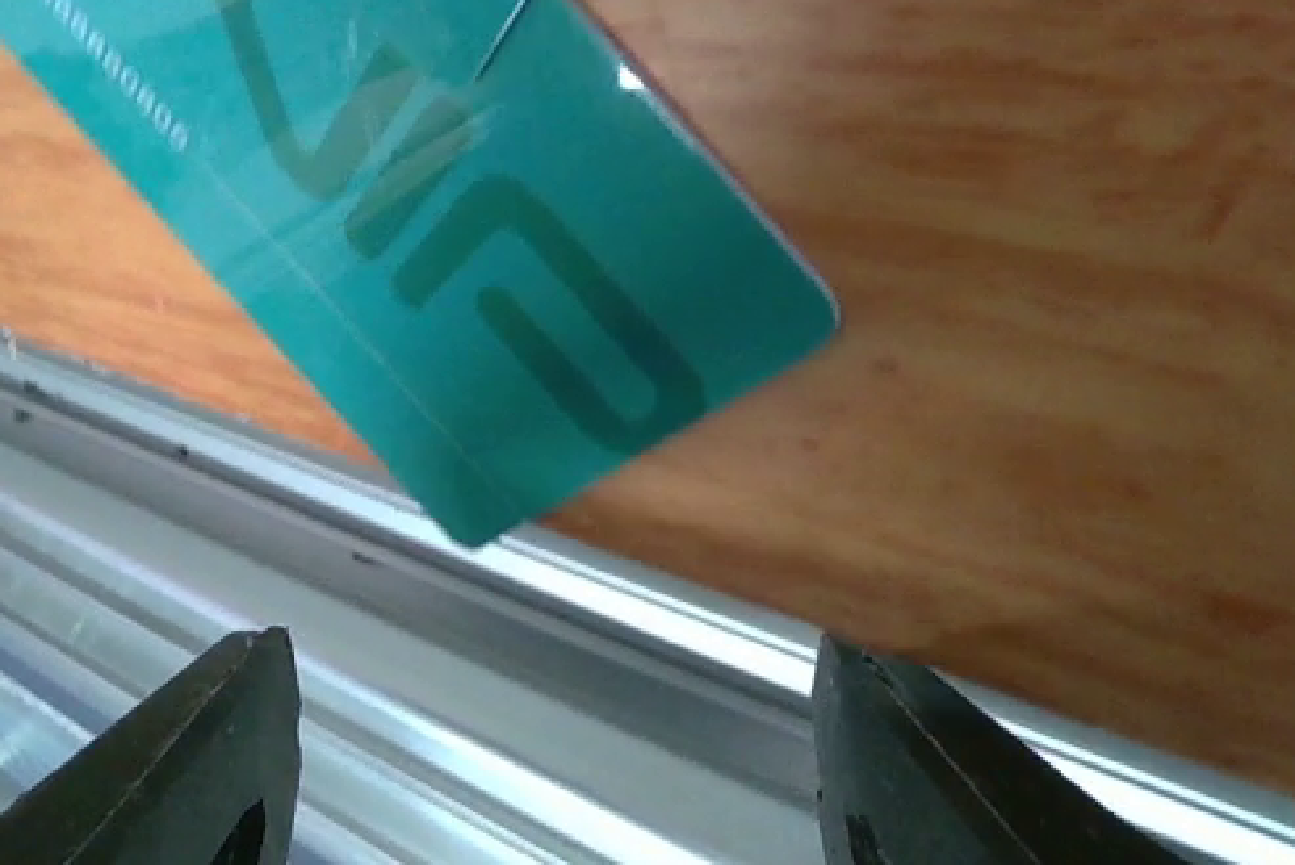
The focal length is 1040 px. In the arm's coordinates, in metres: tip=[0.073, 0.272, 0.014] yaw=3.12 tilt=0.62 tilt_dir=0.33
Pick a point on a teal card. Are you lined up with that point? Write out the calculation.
Teal card: pixel (508, 264)
Spot straight below the gripper: (594, 637)
Gap right in the picture ≈ -0.009 m
Gap up in the picture ≈ 0.040 m
Picture right, in the arm's axes = (cos(yaw), sin(yaw)) = (cos(3.12), sin(3.12)) = (-1.000, 0.022)
Picture up, in the arm's axes = (-sin(yaw), cos(yaw)) = (-0.022, -1.000)
Move = gap right × picture right + gap up × picture up = -0.009 × (-1.000, 0.022) + 0.040 × (-0.022, -1.000) = (0.008, -0.040) m
Target = tip + move = (0.073, 0.272) + (0.008, -0.040) = (0.081, 0.232) m
Length of the move = √(0.008² + (-0.040)²) = 0.041 m
Lined up (within 0.02 m)? 0.041 ≥ 0.02, so no
